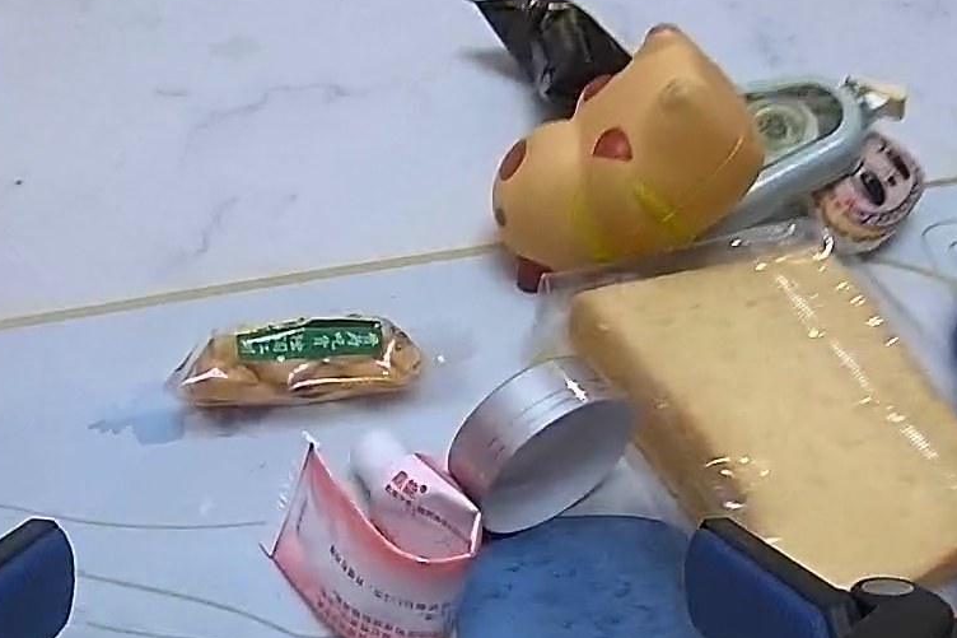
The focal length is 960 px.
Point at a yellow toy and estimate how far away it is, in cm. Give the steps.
Location: (656, 154)
Opposite edges: (572, 118), (679, 246)
Span in the image = sqrt((679 - 572)^2 + (246 - 118)^2) = 167 px
Actual span ≈ 4.2 cm
Distance from the camera = focal length * actual span / span in the image = 960 * 4.2 / 167 = 24.1 cm
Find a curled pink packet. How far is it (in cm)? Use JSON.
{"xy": [393, 604], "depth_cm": 17.5}
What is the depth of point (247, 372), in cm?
21.9
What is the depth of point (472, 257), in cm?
27.2
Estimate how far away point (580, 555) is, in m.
0.20
